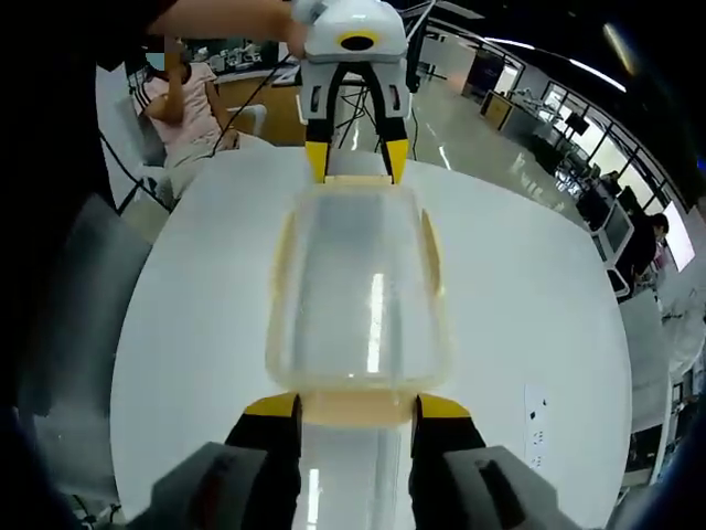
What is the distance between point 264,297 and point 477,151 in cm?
319.6

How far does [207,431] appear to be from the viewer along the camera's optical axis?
0.169m

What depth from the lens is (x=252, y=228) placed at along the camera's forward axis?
0.987ft

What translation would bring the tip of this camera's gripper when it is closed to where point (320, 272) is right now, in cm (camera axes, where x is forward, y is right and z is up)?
(7.1, -4.1, 6.4)

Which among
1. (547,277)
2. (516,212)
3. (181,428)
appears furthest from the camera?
(516,212)

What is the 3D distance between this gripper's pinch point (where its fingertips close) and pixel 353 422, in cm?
3.1

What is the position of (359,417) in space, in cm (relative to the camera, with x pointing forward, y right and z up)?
(10.4, 0.2, -6.9)

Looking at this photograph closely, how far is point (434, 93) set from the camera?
3.732 meters

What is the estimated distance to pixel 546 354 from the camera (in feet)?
0.858

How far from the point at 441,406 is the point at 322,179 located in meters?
0.211

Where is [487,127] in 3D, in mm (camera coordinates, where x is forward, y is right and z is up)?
(3169, 2516, 2959)

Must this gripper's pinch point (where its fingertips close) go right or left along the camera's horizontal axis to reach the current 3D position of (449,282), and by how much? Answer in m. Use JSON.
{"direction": "right", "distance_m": 0.118}

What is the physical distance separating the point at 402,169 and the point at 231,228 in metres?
0.246

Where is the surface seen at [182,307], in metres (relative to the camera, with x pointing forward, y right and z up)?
(0.230, -0.214, -0.031)

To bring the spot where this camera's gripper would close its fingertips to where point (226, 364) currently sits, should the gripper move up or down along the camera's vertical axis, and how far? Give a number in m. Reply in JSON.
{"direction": "down", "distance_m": 0.032}

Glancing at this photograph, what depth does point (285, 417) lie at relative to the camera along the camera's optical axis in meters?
0.081

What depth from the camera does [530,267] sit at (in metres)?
0.344

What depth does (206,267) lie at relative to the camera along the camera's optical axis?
10.27 inches

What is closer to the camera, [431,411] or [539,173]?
[431,411]

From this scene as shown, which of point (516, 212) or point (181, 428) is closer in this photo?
point (181, 428)

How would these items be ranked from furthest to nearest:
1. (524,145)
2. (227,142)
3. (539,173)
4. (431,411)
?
(524,145) → (539,173) → (227,142) → (431,411)

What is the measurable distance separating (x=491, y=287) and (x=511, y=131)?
16.110 feet

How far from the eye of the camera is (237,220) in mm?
306

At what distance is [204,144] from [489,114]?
5.221 m

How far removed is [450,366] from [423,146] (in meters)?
2.526

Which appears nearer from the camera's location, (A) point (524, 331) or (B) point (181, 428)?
(B) point (181, 428)

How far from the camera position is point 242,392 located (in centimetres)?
19.9
